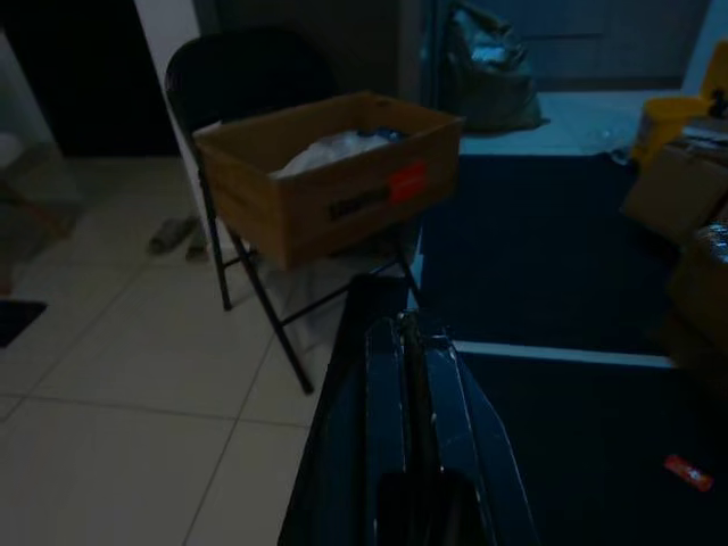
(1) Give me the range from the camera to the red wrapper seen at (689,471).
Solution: That's 34.5 in.
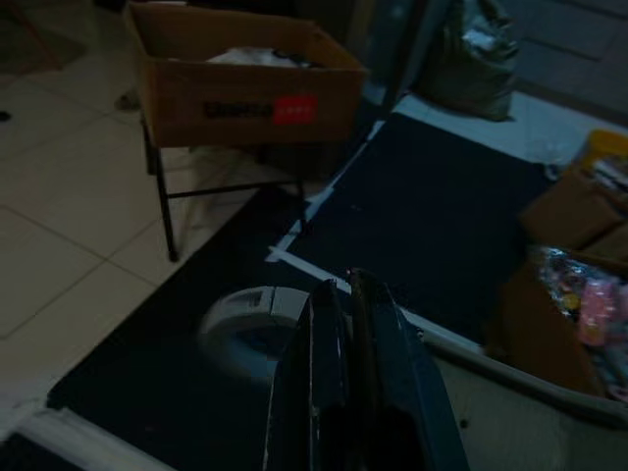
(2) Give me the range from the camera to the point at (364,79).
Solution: That's 34.3 in.
